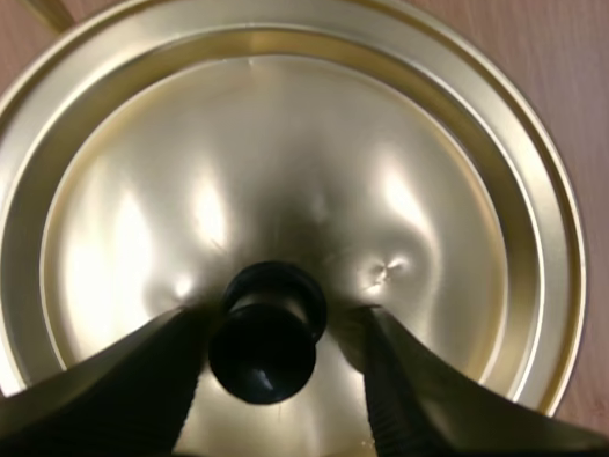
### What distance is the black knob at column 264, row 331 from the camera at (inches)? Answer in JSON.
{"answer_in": 4.1}

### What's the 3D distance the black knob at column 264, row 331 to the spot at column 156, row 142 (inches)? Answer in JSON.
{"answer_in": 2.7}

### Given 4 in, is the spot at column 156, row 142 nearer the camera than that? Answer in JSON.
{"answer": false}

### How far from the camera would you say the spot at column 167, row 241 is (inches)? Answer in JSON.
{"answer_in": 5.6}

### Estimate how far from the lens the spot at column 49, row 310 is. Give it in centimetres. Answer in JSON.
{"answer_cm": 14.6}

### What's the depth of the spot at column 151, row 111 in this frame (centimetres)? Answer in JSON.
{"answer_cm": 13.6}

